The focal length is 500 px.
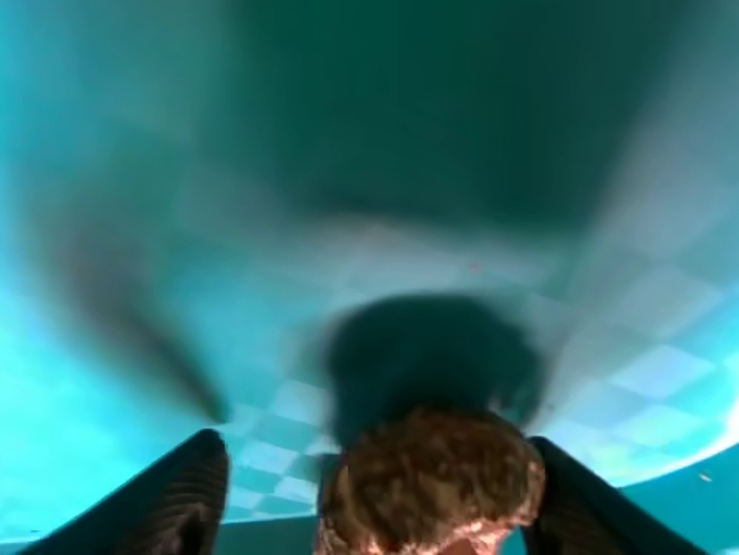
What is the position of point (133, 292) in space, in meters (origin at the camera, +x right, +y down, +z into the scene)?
(-0.035, 0.002, 0.075)

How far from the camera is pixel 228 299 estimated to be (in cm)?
7.5

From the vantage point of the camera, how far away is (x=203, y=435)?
3.47 inches

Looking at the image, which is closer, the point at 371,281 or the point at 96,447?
the point at 371,281

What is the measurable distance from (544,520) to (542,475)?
1.2 centimetres

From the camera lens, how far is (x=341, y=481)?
71mm

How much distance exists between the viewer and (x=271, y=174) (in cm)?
6.0

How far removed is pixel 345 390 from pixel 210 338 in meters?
0.03

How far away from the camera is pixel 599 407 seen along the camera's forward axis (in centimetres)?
9.0

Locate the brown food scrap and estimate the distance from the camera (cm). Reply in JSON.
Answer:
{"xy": [428, 478], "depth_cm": 6.7}

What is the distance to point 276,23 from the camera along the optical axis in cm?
4.9

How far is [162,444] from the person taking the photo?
0.355 ft

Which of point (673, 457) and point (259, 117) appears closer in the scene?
point (259, 117)

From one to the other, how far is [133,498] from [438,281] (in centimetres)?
5.0

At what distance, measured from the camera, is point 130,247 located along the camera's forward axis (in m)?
0.07

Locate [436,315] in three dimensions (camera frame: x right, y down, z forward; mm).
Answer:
(10, 6, 75)

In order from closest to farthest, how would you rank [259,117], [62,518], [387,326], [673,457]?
[259,117], [387,326], [673,457], [62,518]
